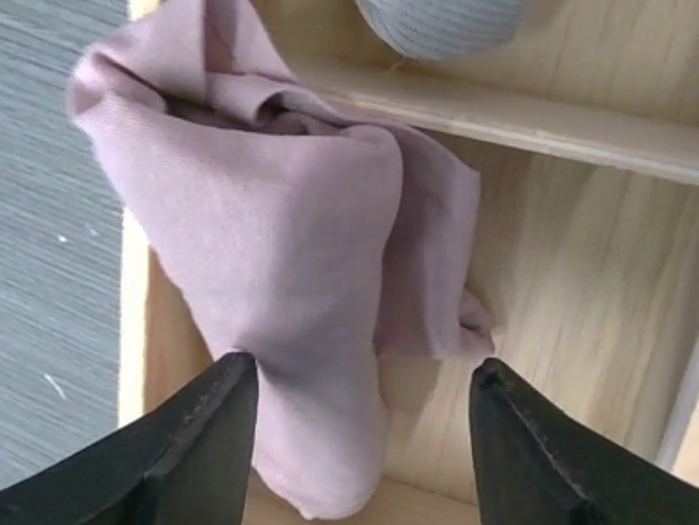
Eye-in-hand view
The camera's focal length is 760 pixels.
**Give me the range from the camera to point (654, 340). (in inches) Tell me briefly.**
The z-distance from the camera to point (654, 340) is 6.8 in.

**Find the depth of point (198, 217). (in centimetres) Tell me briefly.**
Relative to the camera, point (198, 217) sits at a depth of 12.6 cm.

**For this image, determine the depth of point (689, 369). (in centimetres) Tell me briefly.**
The range from the camera to point (689, 369) is 12.9 cm.

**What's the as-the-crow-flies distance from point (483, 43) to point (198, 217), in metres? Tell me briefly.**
Going straight from point (483, 43) to point (198, 217) covers 0.056 m.

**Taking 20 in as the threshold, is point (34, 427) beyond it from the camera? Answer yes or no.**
No

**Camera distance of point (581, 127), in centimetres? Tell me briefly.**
The distance from the camera to point (581, 127) is 13.4 cm.

